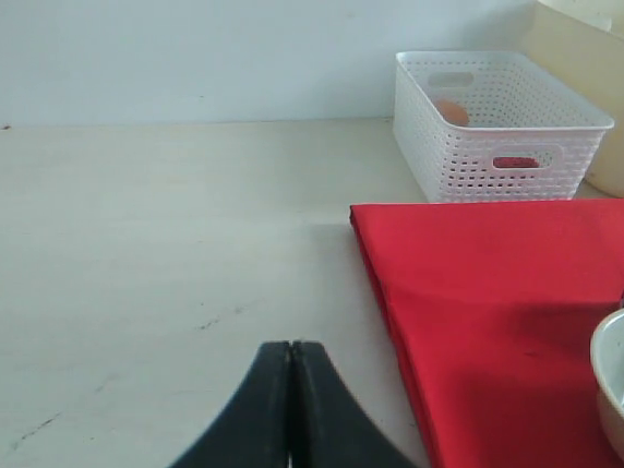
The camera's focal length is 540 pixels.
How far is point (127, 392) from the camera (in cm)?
33.1
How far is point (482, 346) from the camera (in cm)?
34.8
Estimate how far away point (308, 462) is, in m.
0.076
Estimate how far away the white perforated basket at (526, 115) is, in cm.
56.2
